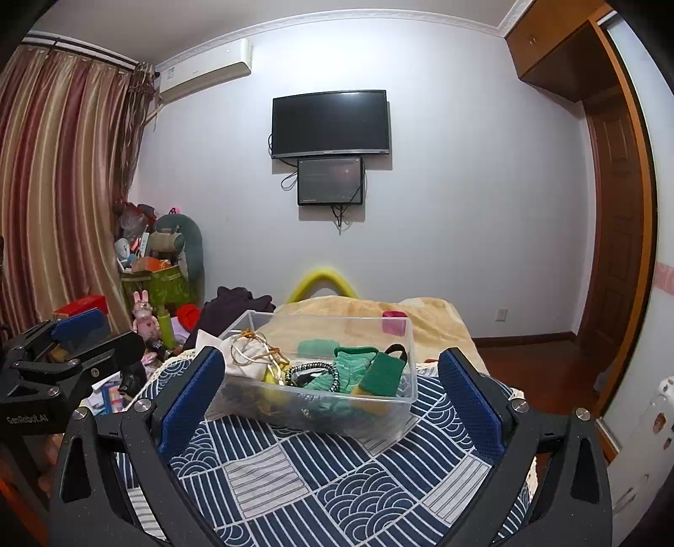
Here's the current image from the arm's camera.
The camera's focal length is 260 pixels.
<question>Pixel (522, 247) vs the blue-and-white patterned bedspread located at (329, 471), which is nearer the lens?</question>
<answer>Going with the blue-and-white patterned bedspread located at (329, 471).</answer>
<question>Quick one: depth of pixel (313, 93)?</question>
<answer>1.3 meters from the camera.</answer>
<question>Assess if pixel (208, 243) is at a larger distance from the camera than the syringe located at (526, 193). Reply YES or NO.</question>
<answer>I don't see the syringe anywhere in the frame.</answer>
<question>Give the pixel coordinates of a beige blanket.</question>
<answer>(426, 320)</answer>
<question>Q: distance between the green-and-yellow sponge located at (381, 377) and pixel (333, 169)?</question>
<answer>Estimated: 1.4 meters.</answer>
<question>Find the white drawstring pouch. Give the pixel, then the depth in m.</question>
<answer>(244, 358), 0.3 meters</answer>
